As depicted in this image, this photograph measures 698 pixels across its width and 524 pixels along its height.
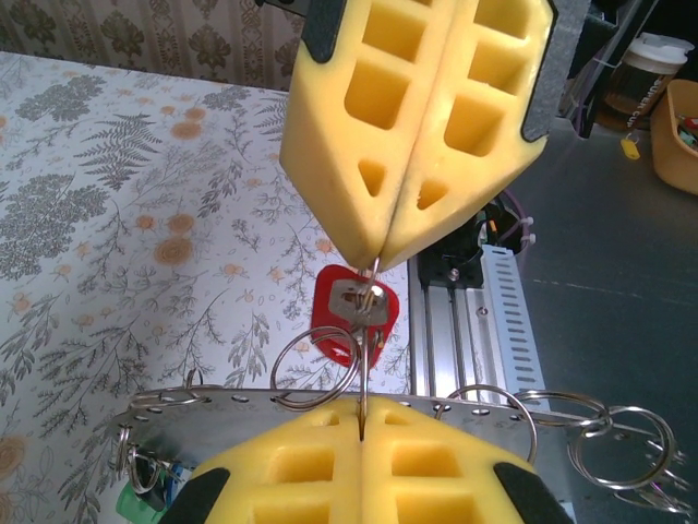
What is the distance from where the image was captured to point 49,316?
39.0 centimetres

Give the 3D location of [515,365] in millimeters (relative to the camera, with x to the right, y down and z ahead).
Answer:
(161, 102, 420)

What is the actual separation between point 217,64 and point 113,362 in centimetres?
54.7

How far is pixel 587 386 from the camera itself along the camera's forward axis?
41.4 centimetres

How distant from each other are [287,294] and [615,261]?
0.41m

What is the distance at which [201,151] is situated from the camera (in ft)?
1.84

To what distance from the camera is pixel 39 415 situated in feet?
1.10

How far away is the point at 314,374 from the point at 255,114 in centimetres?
41.9

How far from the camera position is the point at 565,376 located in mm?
419

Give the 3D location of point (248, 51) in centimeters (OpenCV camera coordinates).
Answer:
(-17.2, -34.7, 69.5)

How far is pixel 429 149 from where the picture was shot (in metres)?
0.08

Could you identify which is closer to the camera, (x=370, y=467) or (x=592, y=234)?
(x=370, y=467)

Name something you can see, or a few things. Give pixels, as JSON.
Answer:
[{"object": "red key", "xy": [347, 311]}, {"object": "keyring", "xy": [314, 371]}]

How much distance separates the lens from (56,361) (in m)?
0.36

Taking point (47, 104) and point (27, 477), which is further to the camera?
point (47, 104)

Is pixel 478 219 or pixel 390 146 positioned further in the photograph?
pixel 478 219

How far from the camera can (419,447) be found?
0.07 metres

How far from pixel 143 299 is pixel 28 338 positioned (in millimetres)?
98
